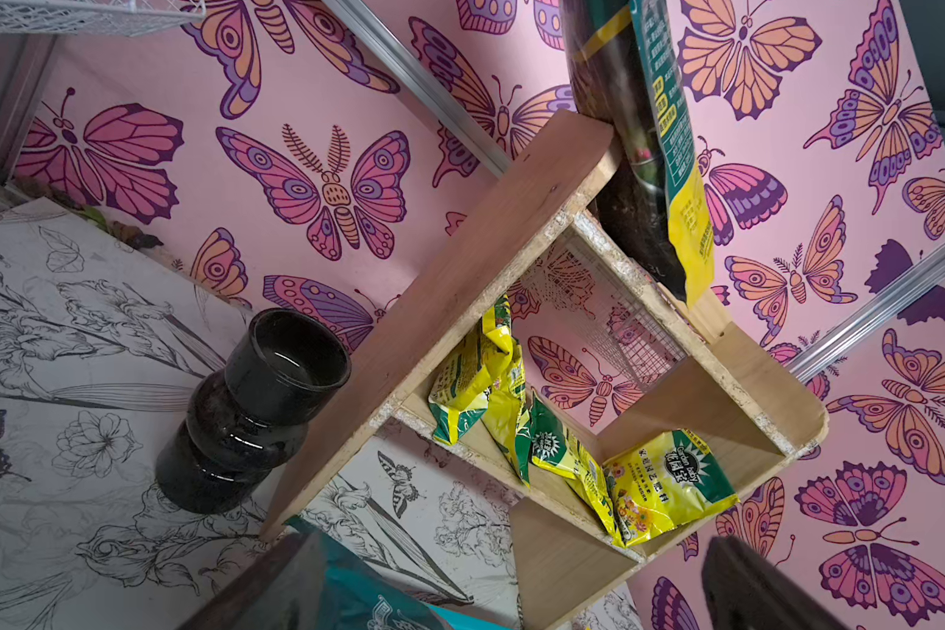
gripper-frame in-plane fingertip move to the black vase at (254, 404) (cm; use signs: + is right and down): [-20.9, 11.5]
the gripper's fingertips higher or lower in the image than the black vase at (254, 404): lower
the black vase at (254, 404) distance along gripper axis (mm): 207
